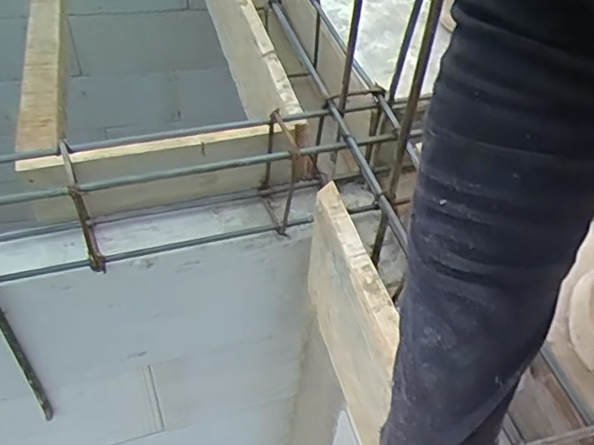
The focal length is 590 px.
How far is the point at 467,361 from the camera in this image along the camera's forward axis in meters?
0.252

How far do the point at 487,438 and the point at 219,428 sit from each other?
0.774 m

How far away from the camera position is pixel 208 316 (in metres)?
0.714

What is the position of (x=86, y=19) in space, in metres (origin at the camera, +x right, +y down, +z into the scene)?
(-0.731, -0.703, 2.031)

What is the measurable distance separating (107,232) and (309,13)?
390 mm

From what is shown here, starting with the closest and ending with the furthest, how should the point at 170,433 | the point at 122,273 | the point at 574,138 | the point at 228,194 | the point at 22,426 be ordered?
the point at 574,138 → the point at 122,273 → the point at 228,194 → the point at 22,426 → the point at 170,433

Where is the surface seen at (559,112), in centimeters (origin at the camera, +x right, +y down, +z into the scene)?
(11.0, -4.6, 24.6)

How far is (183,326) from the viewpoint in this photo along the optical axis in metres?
0.714

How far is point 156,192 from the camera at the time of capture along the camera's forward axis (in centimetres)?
65.4

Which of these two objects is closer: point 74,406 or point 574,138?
point 574,138

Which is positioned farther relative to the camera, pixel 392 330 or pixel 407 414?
pixel 392 330

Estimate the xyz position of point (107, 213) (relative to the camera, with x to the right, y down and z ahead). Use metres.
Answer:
(-0.210, -0.010, 0.649)

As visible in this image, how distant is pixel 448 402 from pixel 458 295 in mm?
46

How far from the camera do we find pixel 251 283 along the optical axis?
696 millimetres

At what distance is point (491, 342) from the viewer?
255 millimetres

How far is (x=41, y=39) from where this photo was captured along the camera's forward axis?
0.757 meters

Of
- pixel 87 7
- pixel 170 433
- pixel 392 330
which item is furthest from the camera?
pixel 87 7

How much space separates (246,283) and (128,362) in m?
0.189

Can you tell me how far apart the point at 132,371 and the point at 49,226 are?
0.770 ft

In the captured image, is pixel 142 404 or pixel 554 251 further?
pixel 142 404

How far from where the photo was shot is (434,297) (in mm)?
265

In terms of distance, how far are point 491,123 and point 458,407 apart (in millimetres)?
123

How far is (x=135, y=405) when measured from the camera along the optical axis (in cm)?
82.3
